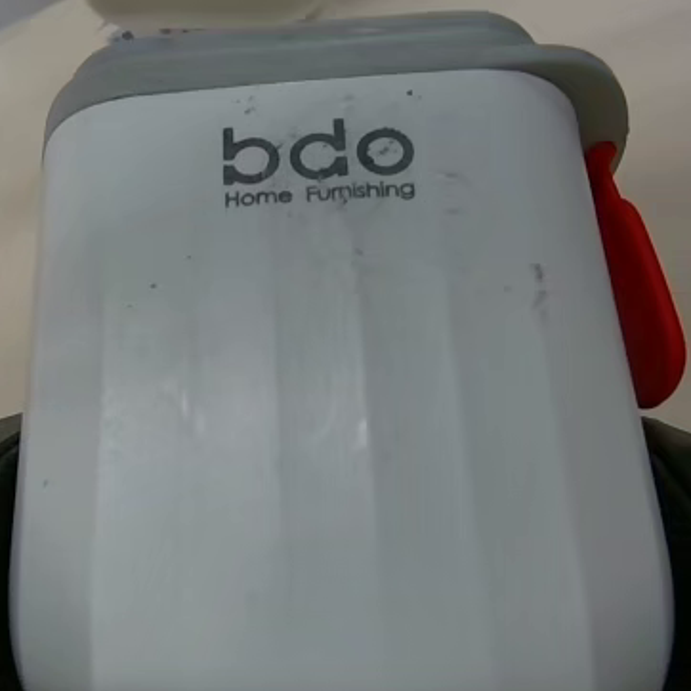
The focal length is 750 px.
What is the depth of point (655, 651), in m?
0.06
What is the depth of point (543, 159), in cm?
7.7
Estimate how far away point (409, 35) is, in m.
0.08
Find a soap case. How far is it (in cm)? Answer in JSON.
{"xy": [340, 445], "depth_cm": 6.5}
